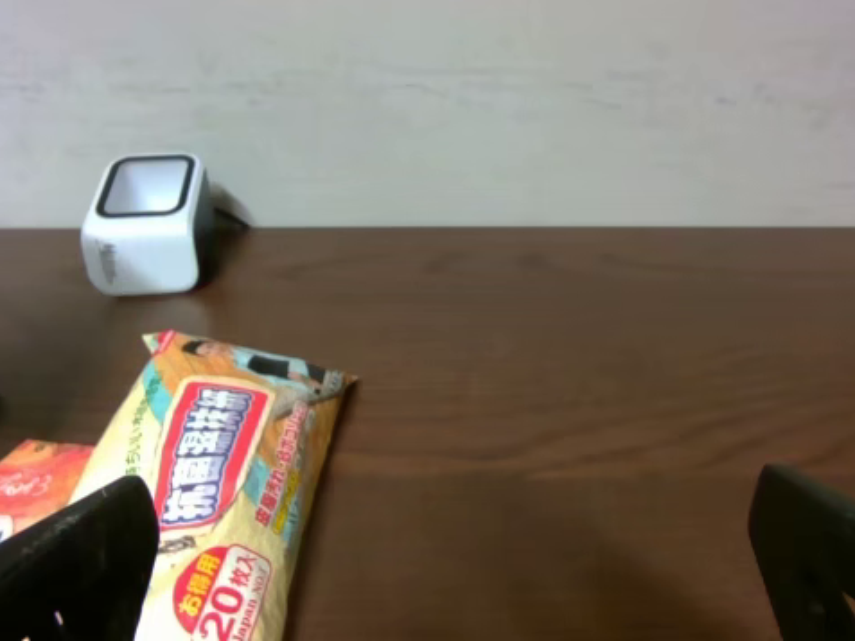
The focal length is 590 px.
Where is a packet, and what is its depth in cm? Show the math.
Location: (220, 431)
Endpoints: (90, 462), (304, 524)
Apparent size = sqrt((304 - 90)^2 + (524 - 462)^2) = 223 px
Real size: about 10.5 cm
Distance from the camera = focal length * real size / apparent size = 590 * 10.5 / 223 = 27.8 cm
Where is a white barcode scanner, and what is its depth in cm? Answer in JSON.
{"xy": [148, 228], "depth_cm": 46.0}
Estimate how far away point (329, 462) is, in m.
0.322
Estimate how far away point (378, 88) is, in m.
0.541
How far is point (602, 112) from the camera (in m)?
0.554
